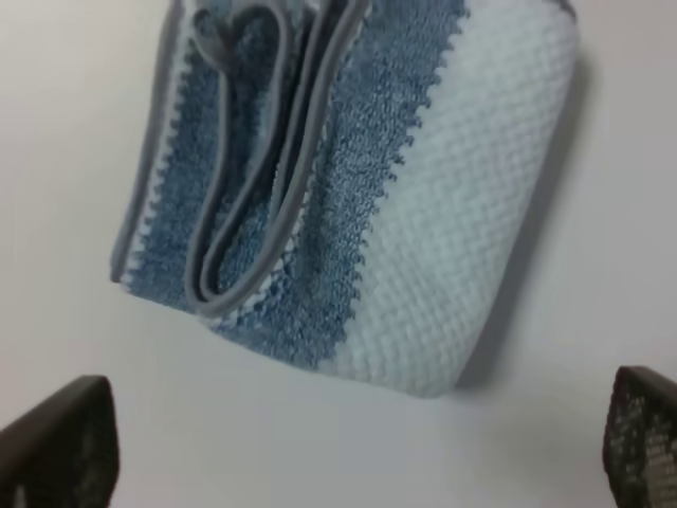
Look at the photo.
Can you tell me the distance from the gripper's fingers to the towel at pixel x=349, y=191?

About 0.166 metres

